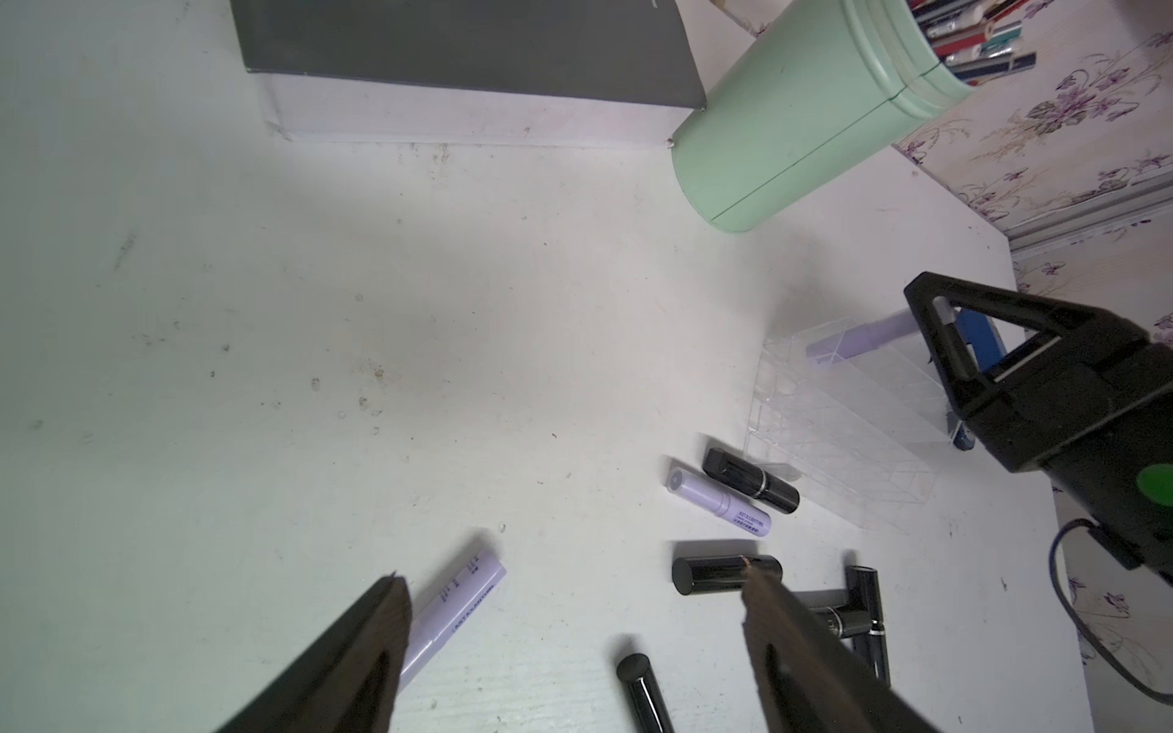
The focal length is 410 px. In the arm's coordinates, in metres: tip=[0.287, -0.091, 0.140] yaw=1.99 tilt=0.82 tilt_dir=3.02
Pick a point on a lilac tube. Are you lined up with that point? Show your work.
Lilac tube: pixel (456, 603)
Where the gripper would land if lowered vertically: (455, 518)
Error right in the image ~ 0.000 m
Error up in the image ~ -0.033 m
Image right, in the arm's axes = (cos(yaw), sin(yaw)) = (cos(1.99), sin(1.99)) = (-0.407, 0.913)
Image up, in the arm's axes = (-sin(yaw), cos(yaw)) = (-0.913, -0.407)
Move = error right * image right + error up * image up = 0.000 * (-0.407, 0.913) + (-0.033) * (-0.913, -0.407) = (0.030, 0.013) m
New position = tip + move = (0.287, -0.091) + (0.030, 0.013) = (0.317, -0.078) m
Distance to move = sqrt(0.030**2 + 0.013**2) = 0.033 m
Lined up (within 0.02 m)? 0.033 >= 0.02, so no
